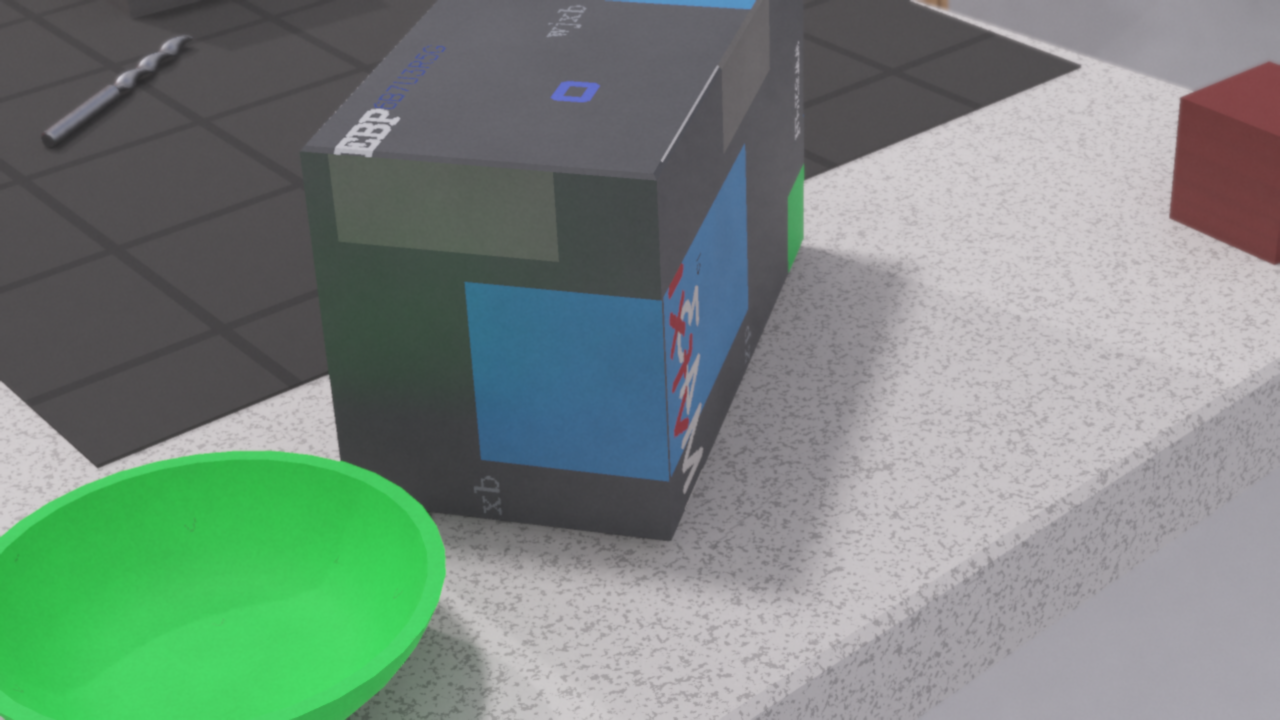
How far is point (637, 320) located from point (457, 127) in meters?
0.046

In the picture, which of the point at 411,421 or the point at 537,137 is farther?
the point at 411,421

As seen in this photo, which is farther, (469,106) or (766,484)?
(766,484)

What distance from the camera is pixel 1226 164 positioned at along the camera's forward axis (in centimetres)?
48.7

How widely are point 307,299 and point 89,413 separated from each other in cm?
5.9

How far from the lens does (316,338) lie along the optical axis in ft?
1.553

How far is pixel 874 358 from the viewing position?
0.458 metres

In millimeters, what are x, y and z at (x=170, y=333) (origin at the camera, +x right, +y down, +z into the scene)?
(-101, -6, 478)

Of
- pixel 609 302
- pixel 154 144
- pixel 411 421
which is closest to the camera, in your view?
pixel 609 302

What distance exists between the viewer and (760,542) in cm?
40.4

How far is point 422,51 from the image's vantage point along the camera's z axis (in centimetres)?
41.5

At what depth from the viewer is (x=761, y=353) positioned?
46.2 centimetres

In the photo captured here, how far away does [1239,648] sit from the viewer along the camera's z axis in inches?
59.89

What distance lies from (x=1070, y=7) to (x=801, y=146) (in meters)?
2.125

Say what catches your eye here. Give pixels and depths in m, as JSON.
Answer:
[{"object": "box", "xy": [557, 250], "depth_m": 0.377}]

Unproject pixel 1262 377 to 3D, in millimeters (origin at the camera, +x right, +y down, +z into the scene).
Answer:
(126, 4, 448)

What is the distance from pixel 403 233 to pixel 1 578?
8.9cm

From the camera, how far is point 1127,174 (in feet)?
1.729
